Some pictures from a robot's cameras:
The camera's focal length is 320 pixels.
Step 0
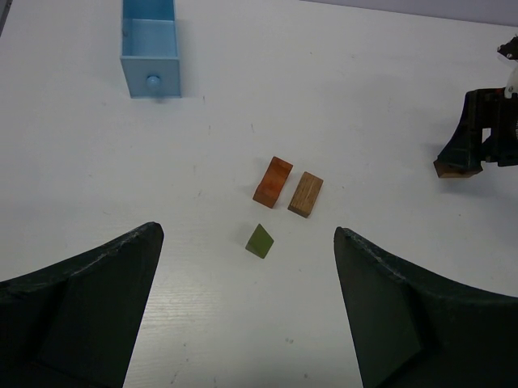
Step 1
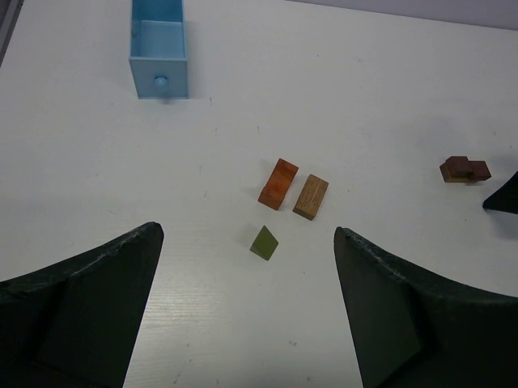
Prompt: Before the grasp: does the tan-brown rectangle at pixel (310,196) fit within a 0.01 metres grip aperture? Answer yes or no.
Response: No

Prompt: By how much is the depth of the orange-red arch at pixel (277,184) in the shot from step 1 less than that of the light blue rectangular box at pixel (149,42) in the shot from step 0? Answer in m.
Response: 0.075 metres

